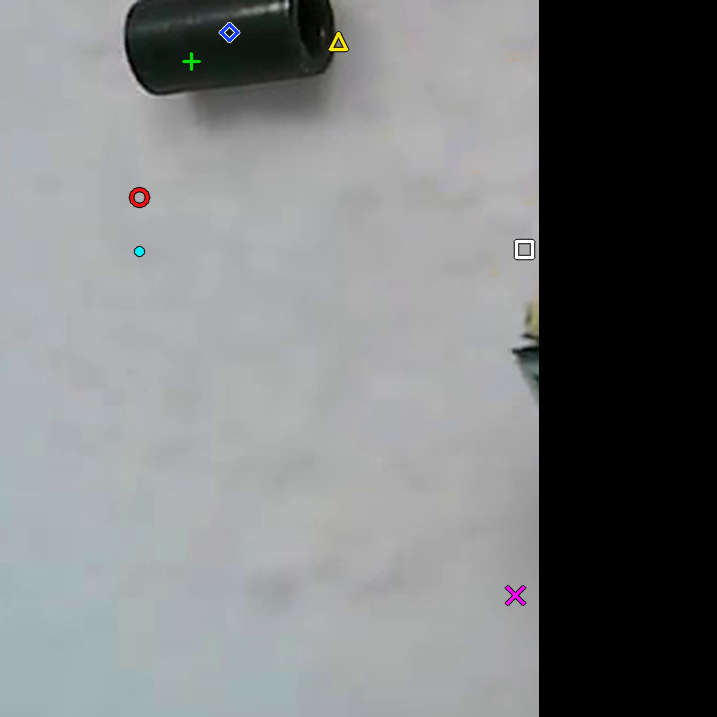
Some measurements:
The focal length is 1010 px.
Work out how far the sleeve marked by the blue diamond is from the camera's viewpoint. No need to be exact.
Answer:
0.17 metres
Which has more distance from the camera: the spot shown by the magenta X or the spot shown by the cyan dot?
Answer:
The spot shown by the cyan dot
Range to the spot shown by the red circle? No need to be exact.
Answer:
0.20 metres
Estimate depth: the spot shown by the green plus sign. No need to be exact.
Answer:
0.18 metres
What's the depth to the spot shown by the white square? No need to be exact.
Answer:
0.16 metres
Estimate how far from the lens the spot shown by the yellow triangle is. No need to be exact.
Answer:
0.17 metres
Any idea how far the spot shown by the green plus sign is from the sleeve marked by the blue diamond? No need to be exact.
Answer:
0.01 metres
